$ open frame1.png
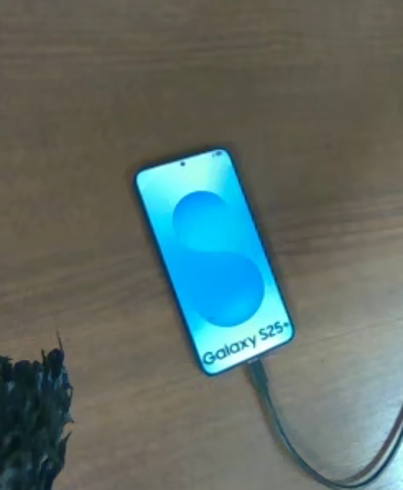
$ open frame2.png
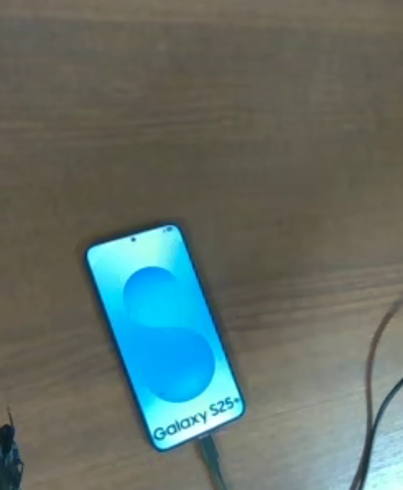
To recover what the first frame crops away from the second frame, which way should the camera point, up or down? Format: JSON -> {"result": "up"}
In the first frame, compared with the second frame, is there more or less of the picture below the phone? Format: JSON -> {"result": "more"}
